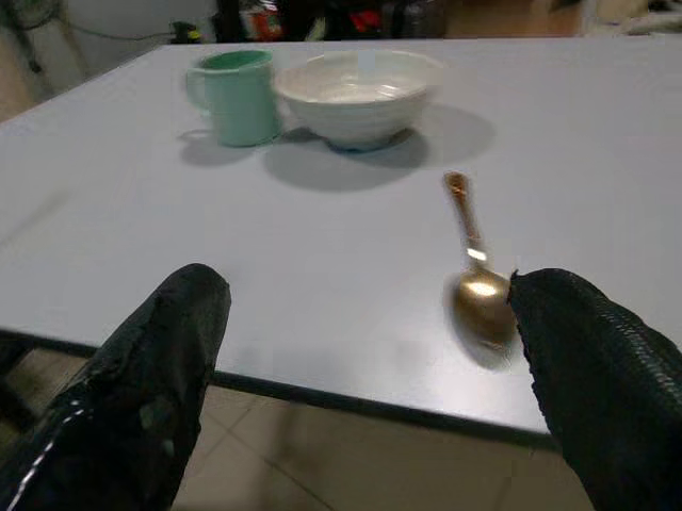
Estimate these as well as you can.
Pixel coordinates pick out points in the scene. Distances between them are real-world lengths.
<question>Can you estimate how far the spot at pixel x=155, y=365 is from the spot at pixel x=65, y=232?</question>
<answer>343 mm</answer>
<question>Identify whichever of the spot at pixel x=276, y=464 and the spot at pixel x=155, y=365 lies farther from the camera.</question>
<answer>The spot at pixel x=276, y=464</answer>
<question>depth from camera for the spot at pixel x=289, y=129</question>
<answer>466 mm</answer>
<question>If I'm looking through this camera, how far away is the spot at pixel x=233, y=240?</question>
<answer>322 mm</answer>
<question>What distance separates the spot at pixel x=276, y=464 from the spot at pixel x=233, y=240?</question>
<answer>684 mm</answer>
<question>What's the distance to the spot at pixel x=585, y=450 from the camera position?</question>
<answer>74 mm</answer>
